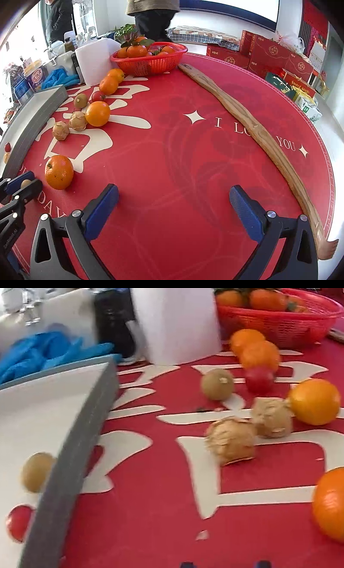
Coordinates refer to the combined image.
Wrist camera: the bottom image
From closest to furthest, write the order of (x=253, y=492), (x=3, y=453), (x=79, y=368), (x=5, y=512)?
(x=253, y=492) → (x=5, y=512) → (x=3, y=453) → (x=79, y=368)

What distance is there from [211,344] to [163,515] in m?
0.205

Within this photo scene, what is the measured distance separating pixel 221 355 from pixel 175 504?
0.643 ft

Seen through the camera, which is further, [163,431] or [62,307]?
[62,307]

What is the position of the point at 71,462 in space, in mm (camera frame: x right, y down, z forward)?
(-64, 19, 174)

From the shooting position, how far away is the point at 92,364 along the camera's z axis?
257 mm

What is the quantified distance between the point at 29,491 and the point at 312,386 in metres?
0.200

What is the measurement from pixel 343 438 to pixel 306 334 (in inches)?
6.05

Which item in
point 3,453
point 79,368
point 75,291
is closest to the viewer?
point 3,453

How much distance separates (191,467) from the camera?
174 mm

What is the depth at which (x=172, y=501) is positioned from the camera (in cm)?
15.5

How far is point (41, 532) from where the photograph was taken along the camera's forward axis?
0.423 feet

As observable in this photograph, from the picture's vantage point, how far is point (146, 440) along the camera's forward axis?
0.204 metres

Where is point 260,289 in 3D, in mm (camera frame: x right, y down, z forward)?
(88, -159, 281)

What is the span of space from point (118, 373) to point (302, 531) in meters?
0.245

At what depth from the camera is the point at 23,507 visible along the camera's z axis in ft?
0.493

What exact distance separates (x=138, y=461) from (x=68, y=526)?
0.062m

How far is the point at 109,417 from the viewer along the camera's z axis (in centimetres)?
23.8

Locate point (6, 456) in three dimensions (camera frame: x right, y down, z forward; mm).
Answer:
(-149, 16, 224)

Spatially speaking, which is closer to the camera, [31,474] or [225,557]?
[225,557]

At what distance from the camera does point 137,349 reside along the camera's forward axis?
0.982 feet

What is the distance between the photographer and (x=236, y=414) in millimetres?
210

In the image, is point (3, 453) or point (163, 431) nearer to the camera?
point (163, 431)
